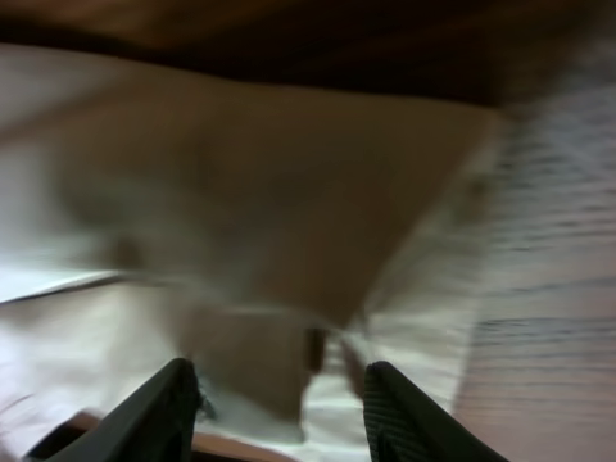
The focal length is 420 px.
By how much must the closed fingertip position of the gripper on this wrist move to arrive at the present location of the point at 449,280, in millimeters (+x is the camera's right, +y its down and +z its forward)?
(39, -23, 1)

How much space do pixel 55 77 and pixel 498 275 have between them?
0.319 feet

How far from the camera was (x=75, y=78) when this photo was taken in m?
0.07

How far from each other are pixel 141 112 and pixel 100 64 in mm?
11

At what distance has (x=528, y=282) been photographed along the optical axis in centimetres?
9.2

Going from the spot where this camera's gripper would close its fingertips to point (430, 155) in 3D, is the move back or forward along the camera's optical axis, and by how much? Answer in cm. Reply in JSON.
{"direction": "back", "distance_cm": 2.3}

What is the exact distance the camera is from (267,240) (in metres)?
0.09

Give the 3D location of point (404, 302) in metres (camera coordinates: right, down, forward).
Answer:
(0.023, 0.017, 0.101)

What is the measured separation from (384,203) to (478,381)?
74mm

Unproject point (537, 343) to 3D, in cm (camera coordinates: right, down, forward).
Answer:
(5.6, 2.8, 10.7)

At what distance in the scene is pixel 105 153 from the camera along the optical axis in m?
0.09

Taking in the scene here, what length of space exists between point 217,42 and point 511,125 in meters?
0.05

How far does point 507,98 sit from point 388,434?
0.06m

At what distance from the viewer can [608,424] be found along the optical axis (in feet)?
0.42

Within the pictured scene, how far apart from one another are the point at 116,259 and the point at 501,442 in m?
0.14

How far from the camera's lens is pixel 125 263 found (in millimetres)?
108

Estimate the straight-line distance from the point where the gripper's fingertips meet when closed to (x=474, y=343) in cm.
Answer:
5.3

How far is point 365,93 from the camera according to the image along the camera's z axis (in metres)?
0.07

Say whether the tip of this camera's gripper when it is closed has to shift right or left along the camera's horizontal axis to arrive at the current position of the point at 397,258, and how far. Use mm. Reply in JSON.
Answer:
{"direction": "right", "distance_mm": 26}

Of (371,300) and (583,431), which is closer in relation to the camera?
(371,300)

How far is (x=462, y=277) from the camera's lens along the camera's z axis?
94 millimetres

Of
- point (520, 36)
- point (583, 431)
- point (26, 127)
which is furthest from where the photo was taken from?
point (583, 431)

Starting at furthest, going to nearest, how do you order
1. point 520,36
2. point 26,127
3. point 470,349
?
point 470,349, point 26,127, point 520,36

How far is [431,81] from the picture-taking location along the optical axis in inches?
2.55

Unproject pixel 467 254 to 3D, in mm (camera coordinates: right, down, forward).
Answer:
(33, 5, 89)

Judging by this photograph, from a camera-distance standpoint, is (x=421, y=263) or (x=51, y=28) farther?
(x=421, y=263)

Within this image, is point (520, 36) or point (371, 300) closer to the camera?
point (520, 36)
